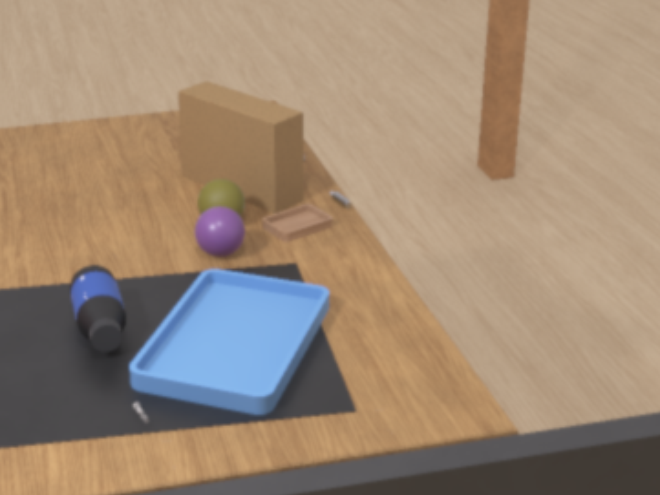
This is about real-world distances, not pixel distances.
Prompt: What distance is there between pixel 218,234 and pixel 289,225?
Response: 12.6cm

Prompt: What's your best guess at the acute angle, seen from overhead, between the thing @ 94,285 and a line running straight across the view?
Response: 72 deg

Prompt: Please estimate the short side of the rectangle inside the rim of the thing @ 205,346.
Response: 13.0cm

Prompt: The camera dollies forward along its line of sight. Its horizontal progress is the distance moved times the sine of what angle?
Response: 62 deg

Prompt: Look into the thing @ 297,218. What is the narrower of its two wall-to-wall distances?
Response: 4.3cm

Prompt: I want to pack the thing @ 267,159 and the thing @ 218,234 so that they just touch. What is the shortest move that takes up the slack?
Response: 9.1cm

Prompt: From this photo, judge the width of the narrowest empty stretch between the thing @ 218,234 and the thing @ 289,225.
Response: 5.0cm

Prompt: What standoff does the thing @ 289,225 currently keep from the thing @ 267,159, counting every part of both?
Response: 1.7cm

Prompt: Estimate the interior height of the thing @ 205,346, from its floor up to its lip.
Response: 1.4cm

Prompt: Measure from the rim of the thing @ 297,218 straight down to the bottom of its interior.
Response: 0.8cm

